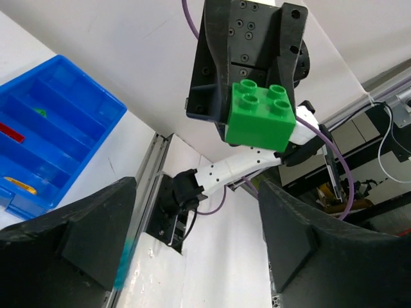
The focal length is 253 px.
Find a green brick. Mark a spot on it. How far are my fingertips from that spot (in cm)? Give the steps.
Where the fingertips would meet: at (195, 184), depth ~ 14.9 cm
Green brick: at (260, 114), depth ~ 12.2 cm
Ahead = object depth - fingertip depth = 12.2 - 14.9 = -2.7 cm
Right of the fingertips ~ 3.3 cm
Down from the fingertips ~ -3.7 cm
Total distance = sqrt(ahead**2 + right**2 + down**2) = sqrt((-2.7)**2 + 3.3**2 + (-3.7)**2) = 5.6 cm
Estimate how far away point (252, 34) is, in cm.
20.4
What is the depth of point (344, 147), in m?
3.369
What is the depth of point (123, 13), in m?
0.655
